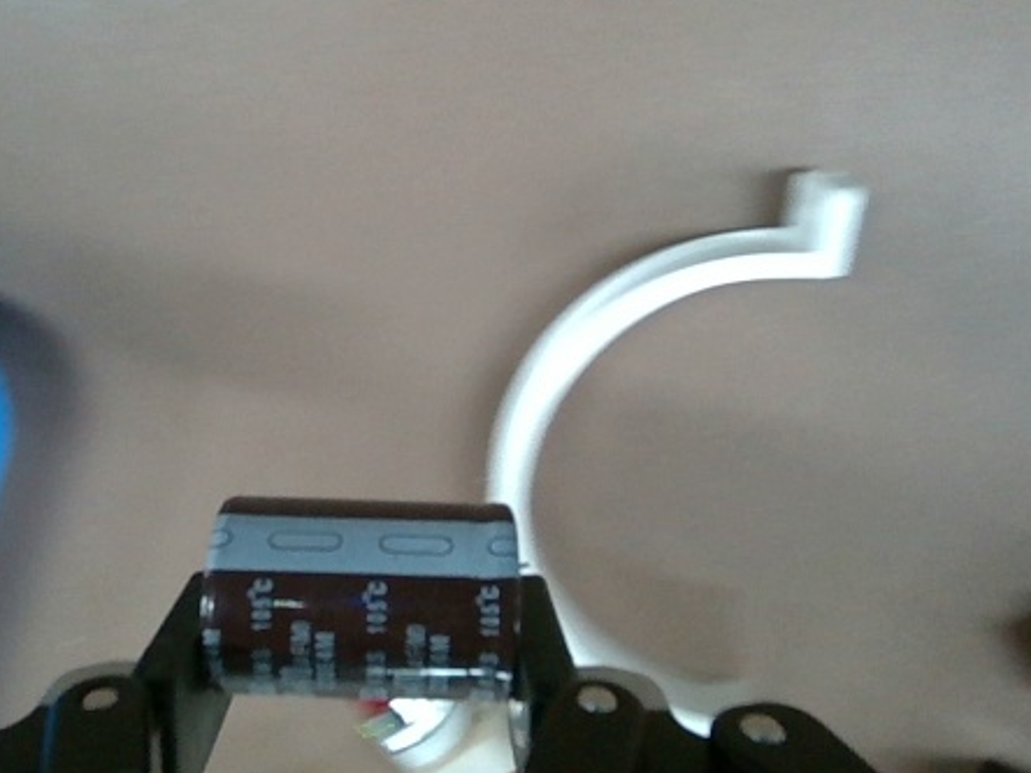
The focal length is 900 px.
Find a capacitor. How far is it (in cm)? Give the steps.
Location: (361, 593)
Edges: (203, 594), (521, 606)
Size in pixels = sqrt((521 - 203)^2 + (606 - 594)^2) = 318 px
True size: about 4.7 cm
Depth = focal length * true size / size in pixels = 900 * 4.7 / 318 = 13.3 cm
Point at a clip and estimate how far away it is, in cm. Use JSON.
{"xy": [602, 328], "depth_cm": 25.2}
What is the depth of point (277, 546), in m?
0.138
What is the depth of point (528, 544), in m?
0.289
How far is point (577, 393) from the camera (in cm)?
28.0
